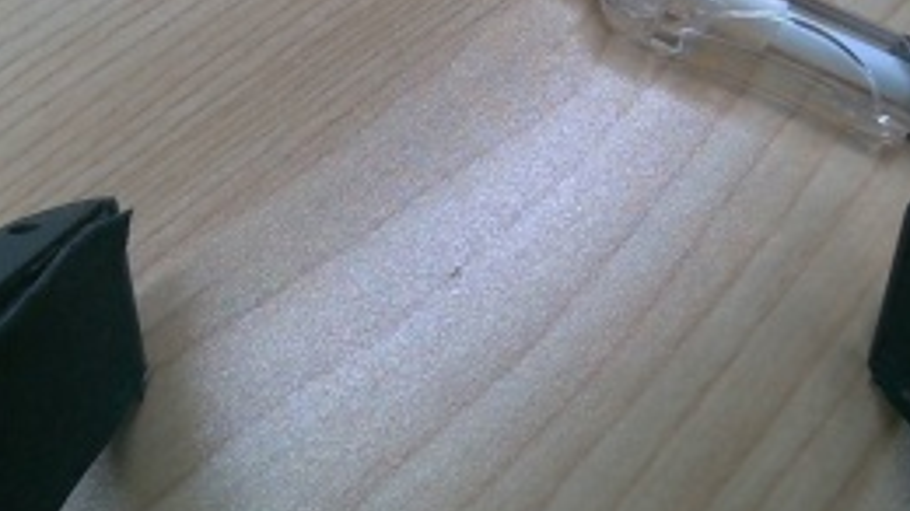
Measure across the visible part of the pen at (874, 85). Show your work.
Physical size ≈ 1.4 cm
Edge pixels: (855, 130), (896, 33)
Apparent size = √((896 - 855)² + (130 - 33)²) = 105 px
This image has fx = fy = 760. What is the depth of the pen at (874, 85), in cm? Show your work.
Distance = focal length × physical size / apparent size = 760 × 1.4 / 105 = 10.1 cm
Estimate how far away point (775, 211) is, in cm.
10.5
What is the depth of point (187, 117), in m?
0.109
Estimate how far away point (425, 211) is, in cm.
10.4
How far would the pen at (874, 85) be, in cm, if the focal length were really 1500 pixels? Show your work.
Distance = focal length × physical size / apparent size = 1500 × 1.4 / 105 = 20.0 cm
